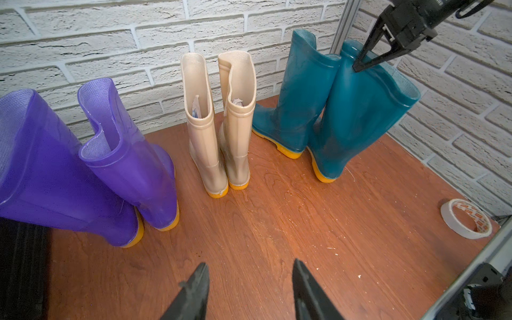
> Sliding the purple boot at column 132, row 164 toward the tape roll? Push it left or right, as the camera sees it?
right
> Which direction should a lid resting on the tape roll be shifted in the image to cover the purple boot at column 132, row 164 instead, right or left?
left
